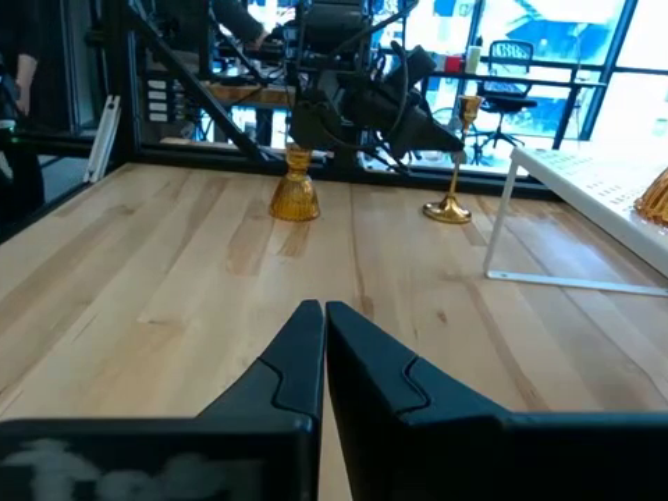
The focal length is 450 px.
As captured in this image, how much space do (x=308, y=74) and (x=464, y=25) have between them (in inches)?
120.52

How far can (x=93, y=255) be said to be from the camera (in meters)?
0.443

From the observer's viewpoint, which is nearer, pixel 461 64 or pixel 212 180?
pixel 212 180

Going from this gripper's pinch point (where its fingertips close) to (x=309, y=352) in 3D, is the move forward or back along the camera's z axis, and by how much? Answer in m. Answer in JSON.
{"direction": "back", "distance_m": 0.032}

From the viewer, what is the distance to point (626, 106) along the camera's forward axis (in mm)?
3419

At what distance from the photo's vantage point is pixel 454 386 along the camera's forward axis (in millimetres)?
68

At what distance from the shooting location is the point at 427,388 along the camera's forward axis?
6.6 cm

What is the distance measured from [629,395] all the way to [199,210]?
0.479 meters

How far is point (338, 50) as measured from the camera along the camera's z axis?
512mm

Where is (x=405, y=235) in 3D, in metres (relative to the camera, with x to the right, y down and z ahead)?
(0.087, -0.018, 0.576)

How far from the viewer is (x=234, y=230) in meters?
0.535

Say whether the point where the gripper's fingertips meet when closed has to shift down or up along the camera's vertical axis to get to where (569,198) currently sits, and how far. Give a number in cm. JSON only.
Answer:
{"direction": "up", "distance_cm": 5.6}

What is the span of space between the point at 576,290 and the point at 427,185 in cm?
31.3

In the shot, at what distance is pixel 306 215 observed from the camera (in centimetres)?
58.4

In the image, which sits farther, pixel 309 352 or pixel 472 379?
pixel 472 379

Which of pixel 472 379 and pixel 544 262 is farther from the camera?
pixel 544 262

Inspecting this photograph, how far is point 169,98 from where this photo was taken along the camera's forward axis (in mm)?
720

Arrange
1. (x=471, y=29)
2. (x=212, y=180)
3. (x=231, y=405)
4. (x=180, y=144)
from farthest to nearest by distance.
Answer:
(x=471, y=29)
(x=180, y=144)
(x=212, y=180)
(x=231, y=405)

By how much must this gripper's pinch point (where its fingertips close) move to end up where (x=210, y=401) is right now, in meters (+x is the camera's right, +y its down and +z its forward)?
(-0.082, 0.082, 0.184)

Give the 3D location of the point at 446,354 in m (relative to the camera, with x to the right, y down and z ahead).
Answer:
(0.088, 0.082, 0.369)

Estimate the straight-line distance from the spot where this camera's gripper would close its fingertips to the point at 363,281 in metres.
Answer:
0.350

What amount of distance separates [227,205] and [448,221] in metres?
0.301

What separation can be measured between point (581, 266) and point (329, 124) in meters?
0.330

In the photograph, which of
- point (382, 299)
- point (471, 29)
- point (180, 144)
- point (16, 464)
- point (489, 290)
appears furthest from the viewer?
point (471, 29)

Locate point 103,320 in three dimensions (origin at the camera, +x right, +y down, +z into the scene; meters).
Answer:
(-0.189, 0.058, 0.353)

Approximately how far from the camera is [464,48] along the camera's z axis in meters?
3.189

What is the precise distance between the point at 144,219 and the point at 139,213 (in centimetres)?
1.7
